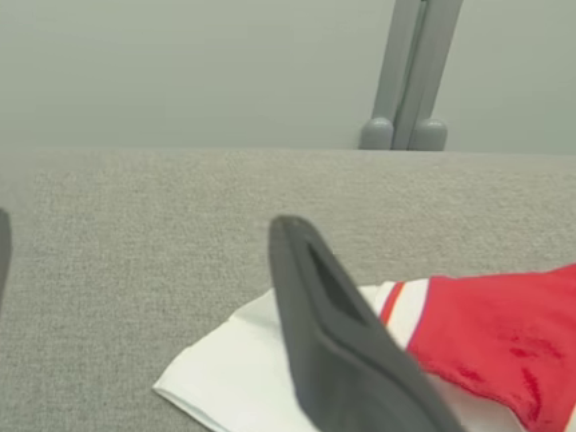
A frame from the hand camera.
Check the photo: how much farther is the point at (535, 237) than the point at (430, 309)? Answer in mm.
131
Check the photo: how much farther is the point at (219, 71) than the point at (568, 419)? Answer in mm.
550
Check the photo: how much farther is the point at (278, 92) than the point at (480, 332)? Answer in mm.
568
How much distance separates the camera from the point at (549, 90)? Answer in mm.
911
